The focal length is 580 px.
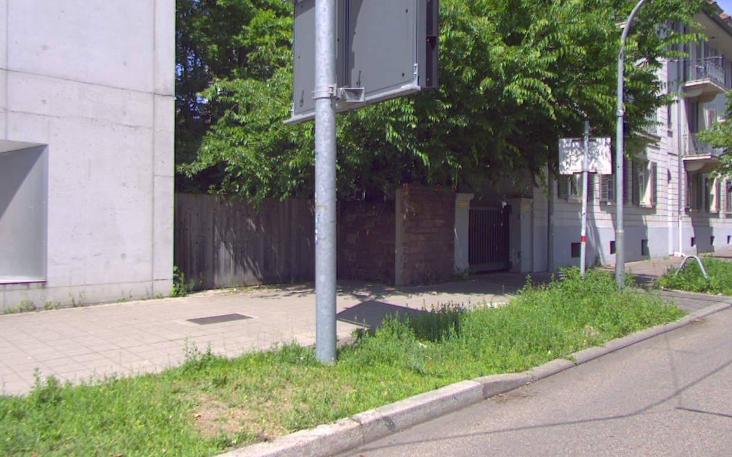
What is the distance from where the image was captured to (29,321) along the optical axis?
26.2 ft

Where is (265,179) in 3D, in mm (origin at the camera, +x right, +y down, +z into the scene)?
(-1983, -940, 11345)

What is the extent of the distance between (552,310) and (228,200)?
642 cm

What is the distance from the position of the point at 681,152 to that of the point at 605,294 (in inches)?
821

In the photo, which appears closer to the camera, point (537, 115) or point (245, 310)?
point (245, 310)

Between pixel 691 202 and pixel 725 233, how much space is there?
6.20m

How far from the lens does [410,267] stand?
12828mm

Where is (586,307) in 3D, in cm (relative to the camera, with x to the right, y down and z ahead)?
(336, 116, 928)

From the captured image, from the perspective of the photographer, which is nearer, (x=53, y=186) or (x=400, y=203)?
(x=53, y=186)

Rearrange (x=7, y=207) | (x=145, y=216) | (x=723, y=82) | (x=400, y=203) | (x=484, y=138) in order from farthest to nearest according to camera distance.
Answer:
(x=723, y=82) → (x=400, y=203) → (x=484, y=138) → (x=145, y=216) → (x=7, y=207)

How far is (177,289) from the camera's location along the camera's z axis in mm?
10556

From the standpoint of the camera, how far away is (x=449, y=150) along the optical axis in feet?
35.7

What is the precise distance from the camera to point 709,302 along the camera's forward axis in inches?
473

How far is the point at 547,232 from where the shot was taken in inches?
684

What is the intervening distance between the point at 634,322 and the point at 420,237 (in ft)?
16.4

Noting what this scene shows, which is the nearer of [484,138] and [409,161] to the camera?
[484,138]

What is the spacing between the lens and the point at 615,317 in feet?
29.3

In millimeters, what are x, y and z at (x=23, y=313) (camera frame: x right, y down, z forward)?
(-5239, 1248, 8597)

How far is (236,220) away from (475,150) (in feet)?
16.7

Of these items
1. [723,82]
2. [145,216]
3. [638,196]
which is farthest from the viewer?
[723,82]

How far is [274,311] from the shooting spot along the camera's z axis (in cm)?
899

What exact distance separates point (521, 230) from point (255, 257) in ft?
25.4

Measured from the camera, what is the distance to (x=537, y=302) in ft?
32.6
